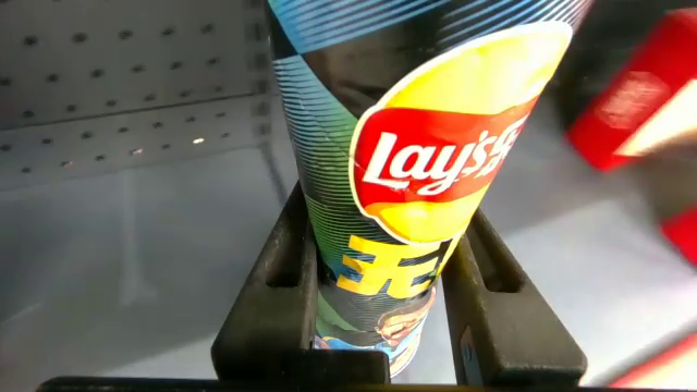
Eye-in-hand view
Q1. how far past the can near (436, 163) is pixel (365, 333), depth-wise
A1. 4.9 centimetres behind.

Q2. how far away is pixel (347, 325) from the camera in this shot
A2. The depth is 10.6 centimetres.

Q3. How far into the scene is pixel (627, 298), counting from the camera?
A3. Depth: 30.3 centimetres.

Q4. Give the depth of pixel (41, 294) relative to the camera.
A4. Estimated at 23.8 centimetres.

Q5. Can you tell how far pixel (570, 81) is from the camera?
A5. Roughly 46.0 centimetres.

